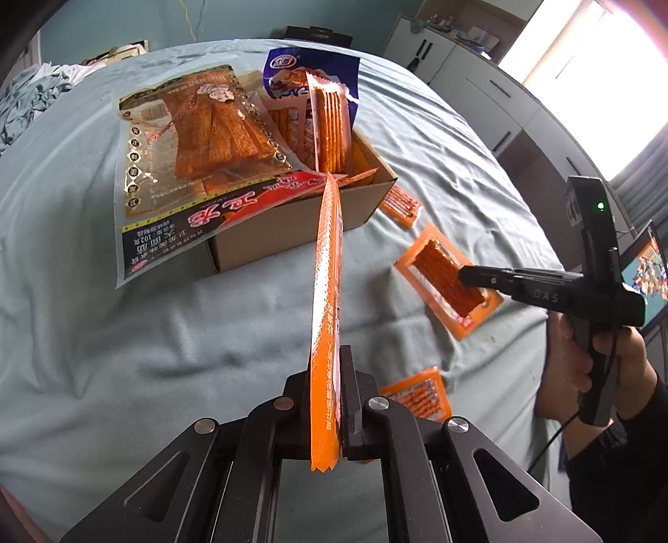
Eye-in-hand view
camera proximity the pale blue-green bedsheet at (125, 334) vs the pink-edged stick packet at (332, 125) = pale blue-green bedsheet
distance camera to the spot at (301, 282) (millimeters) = 230
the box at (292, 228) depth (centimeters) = 20.6
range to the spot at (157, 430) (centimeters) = 13.9
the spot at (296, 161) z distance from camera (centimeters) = 17.8
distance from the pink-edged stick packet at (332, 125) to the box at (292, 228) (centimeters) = 10.4
